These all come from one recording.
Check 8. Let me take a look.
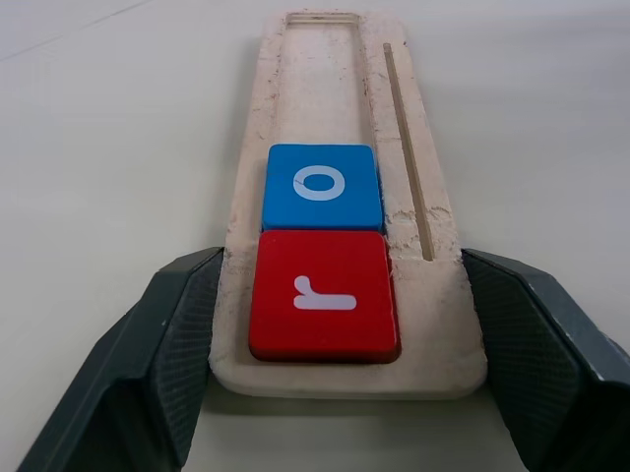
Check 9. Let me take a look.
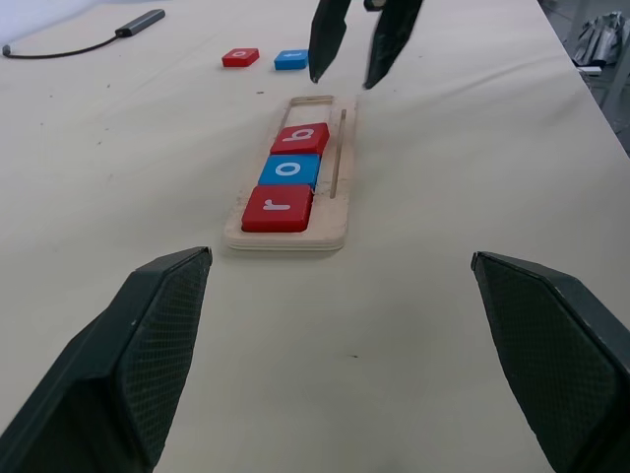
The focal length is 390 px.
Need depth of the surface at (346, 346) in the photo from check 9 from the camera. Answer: 149 mm
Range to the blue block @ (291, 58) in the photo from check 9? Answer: 387 mm
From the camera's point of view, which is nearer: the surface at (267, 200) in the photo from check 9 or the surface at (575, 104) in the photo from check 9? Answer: the surface at (267, 200) in the photo from check 9
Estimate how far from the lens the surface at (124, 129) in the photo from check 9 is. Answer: 328 mm
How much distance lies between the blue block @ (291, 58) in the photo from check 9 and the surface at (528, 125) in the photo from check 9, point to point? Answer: 234 mm
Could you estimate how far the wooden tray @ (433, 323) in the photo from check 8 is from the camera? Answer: 87 mm
